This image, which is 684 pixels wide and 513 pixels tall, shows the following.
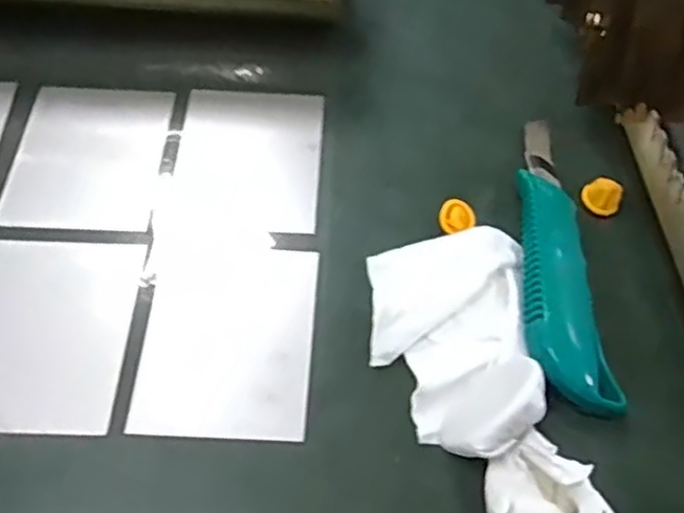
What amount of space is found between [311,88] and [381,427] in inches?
8.26

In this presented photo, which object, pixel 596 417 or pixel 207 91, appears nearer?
pixel 596 417

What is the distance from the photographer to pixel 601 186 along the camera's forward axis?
374 millimetres

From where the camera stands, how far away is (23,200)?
378 millimetres

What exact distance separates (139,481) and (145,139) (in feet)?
0.63

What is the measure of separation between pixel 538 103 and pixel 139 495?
309 mm

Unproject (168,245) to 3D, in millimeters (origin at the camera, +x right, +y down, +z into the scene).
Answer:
(-91, -6, 365)

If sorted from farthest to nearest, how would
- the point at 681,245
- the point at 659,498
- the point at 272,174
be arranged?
the point at 272,174 > the point at 681,245 > the point at 659,498

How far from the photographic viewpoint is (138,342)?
0.34m

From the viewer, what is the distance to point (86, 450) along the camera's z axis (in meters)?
0.31

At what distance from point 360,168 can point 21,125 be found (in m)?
0.20

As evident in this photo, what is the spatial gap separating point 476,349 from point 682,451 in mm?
104

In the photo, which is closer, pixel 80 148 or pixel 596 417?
pixel 596 417

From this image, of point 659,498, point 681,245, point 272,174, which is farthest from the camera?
point 272,174

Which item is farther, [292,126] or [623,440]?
[292,126]

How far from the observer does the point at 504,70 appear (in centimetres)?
43.3

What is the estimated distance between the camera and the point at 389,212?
37.6 centimetres

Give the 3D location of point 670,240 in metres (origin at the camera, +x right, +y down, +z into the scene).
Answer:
(0.165, -0.008, 0.339)

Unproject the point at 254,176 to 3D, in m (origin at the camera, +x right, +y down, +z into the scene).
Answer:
(-0.049, -0.045, 0.389)

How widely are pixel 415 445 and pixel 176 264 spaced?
15.2 cm

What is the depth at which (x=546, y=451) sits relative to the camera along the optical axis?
11.39 inches

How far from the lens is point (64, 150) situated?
1.301ft

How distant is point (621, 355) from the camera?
0.35 meters
